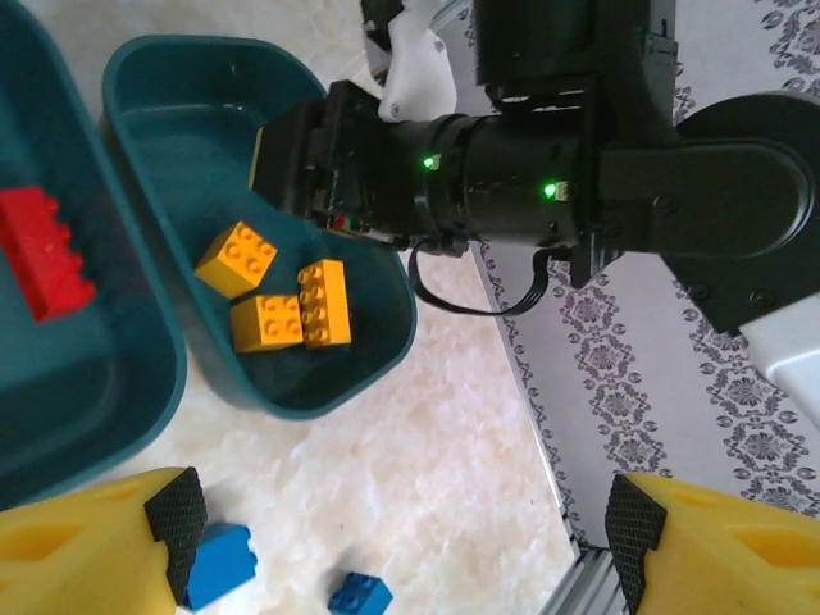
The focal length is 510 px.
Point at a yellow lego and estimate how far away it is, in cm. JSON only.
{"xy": [237, 259], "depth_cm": 31.7}
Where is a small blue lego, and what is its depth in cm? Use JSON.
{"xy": [363, 595], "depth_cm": 34.6}
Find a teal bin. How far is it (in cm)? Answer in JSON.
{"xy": [92, 381], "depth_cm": 28.1}
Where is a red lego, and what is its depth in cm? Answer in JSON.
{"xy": [46, 268], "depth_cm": 25.1}
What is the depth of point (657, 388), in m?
0.56
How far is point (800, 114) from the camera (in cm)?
13.6
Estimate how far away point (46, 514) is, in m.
0.07
